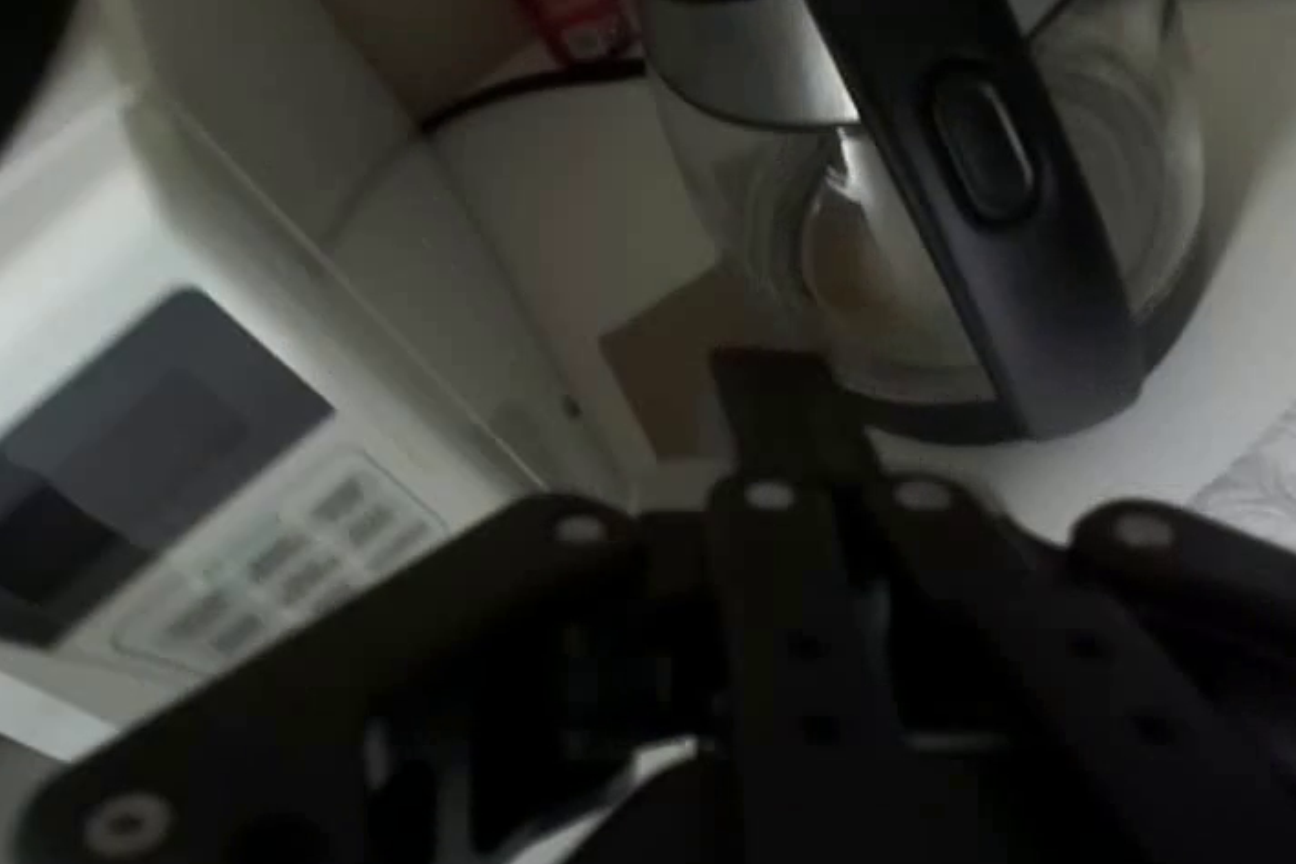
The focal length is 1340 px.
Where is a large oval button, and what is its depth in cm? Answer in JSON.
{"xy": [977, 134], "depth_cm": 30.0}
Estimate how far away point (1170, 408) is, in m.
0.444
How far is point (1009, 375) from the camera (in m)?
0.335
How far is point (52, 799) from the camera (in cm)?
8.9
